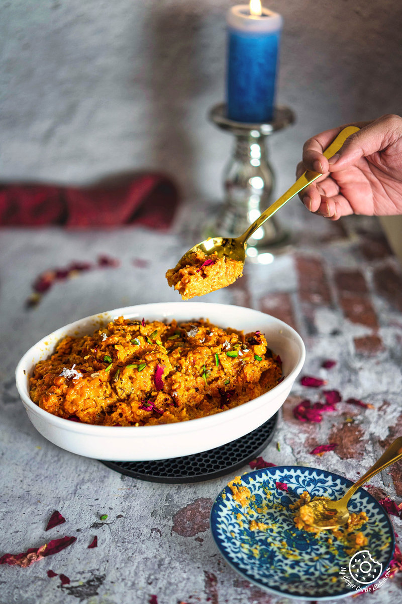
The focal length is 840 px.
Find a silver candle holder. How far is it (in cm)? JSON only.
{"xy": [250, 181], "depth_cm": 97.9}
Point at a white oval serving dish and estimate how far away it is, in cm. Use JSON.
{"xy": [168, 432], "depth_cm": 58.3}
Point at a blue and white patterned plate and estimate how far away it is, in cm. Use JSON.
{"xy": [290, 543], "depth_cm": 57.8}
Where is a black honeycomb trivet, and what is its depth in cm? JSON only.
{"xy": [201, 460], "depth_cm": 65.2}
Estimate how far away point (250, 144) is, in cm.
95.9
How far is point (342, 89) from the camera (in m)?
1.068
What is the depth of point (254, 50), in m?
0.906
